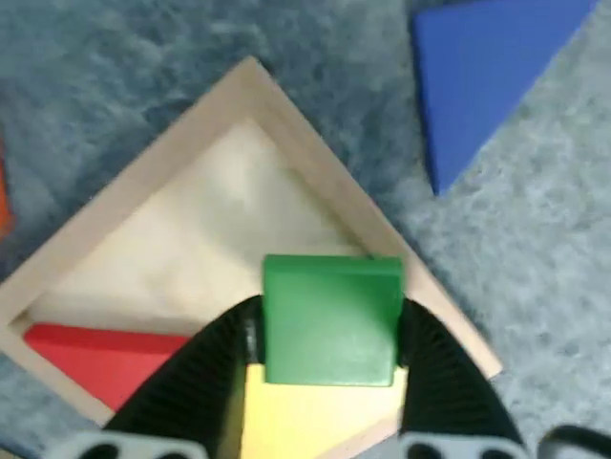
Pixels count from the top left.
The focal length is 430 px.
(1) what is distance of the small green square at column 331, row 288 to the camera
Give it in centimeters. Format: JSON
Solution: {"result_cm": 11.1}
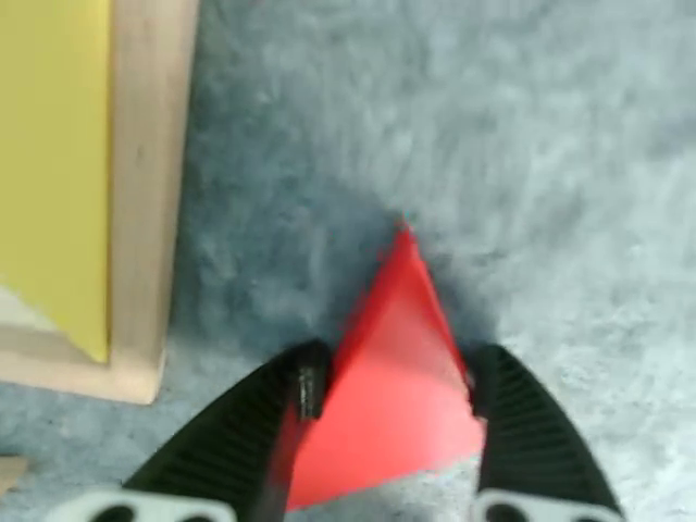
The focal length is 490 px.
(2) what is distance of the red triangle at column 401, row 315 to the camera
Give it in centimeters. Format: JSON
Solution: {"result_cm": 10.0}
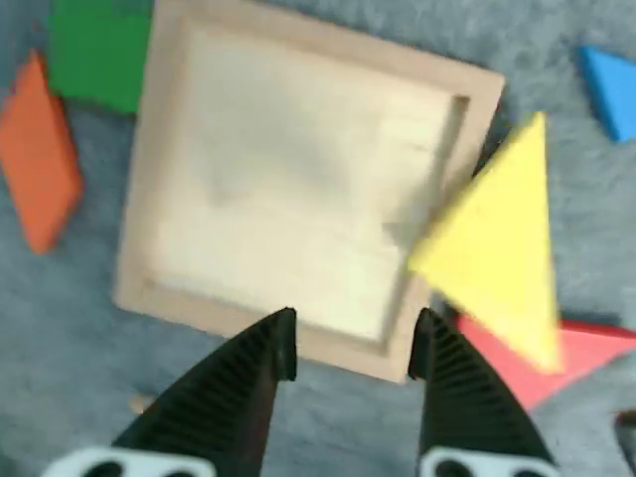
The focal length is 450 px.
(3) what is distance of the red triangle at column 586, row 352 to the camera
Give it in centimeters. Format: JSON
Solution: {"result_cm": 16.9}
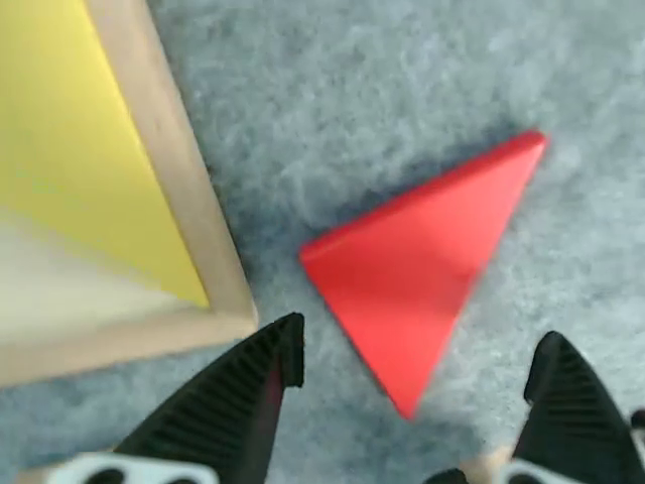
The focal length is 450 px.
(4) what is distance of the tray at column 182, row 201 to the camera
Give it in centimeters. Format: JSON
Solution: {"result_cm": 11.1}
